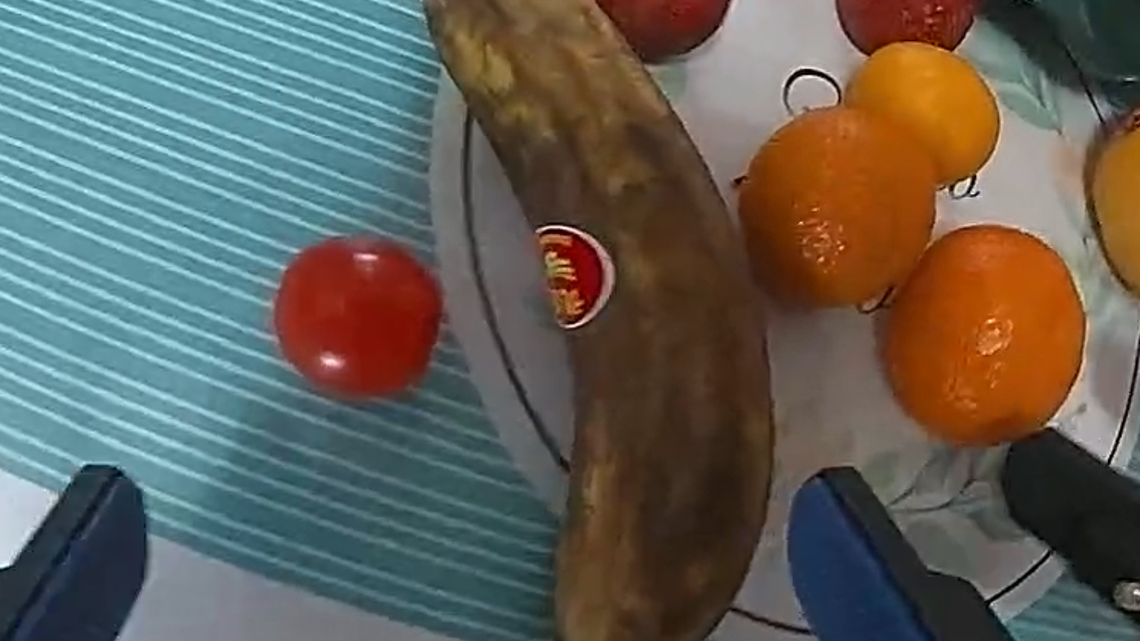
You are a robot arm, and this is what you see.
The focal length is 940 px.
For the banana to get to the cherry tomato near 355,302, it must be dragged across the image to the left.
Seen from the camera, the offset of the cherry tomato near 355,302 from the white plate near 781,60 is 9 centimetres left, 5 centimetres down and 6 centimetres back.
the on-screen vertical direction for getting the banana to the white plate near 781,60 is up
